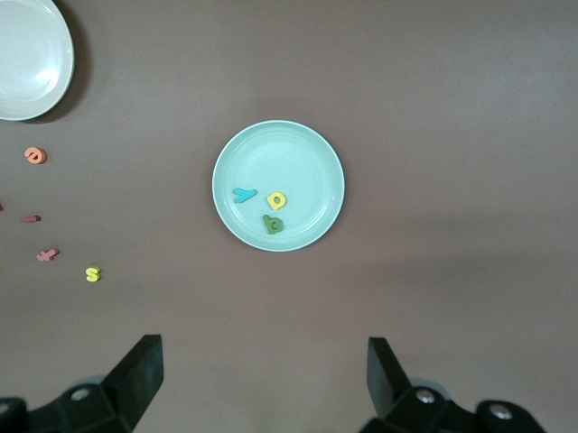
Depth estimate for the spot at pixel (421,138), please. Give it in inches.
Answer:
20.8 in
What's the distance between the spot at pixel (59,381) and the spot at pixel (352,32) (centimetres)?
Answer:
77.8 cm
